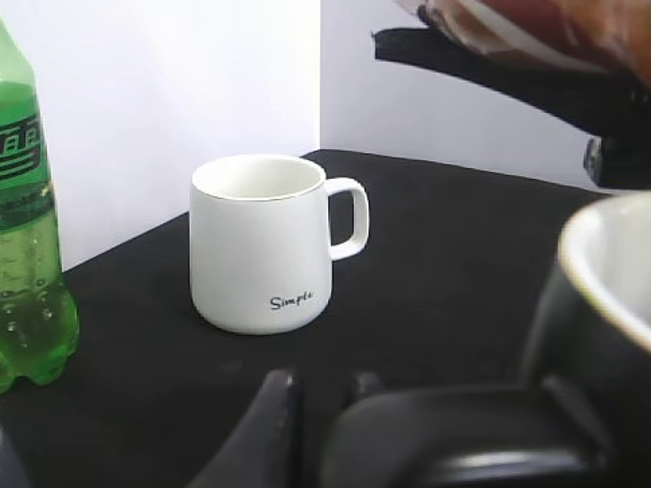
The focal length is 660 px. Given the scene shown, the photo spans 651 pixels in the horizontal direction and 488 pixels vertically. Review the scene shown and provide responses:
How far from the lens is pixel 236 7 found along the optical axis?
1.950 feet

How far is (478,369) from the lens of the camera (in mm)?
373

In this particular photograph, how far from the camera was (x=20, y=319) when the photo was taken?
0.34 metres

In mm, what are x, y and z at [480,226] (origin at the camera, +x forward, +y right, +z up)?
(556, 129, 15)

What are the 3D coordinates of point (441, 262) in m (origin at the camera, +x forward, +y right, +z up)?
(0.493, 0.086, -0.014)

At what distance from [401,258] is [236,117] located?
0.23 meters

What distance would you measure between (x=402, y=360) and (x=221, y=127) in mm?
323

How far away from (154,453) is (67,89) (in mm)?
270

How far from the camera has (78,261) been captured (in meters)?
0.49

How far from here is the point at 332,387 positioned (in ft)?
1.17

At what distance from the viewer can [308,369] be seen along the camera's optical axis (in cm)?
37.0

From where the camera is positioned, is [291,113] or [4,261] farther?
[291,113]

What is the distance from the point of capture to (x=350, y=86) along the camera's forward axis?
740 mm

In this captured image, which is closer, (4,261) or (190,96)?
(4,261)

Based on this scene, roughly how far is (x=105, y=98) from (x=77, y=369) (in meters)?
0.21

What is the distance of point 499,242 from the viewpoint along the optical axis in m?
0.53

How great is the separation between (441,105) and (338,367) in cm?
40.8

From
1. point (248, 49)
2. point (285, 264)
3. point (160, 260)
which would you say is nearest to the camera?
point (285, 264)

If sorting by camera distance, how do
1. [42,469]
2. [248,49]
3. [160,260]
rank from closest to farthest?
[42,469] → [160,260] → [248,49]

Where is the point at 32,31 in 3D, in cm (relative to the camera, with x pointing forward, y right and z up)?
(42.3, -18.8, 13.6)

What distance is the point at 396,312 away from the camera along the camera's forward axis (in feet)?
1.40

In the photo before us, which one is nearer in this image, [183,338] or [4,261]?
[4,261]

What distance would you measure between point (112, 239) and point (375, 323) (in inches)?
9.07
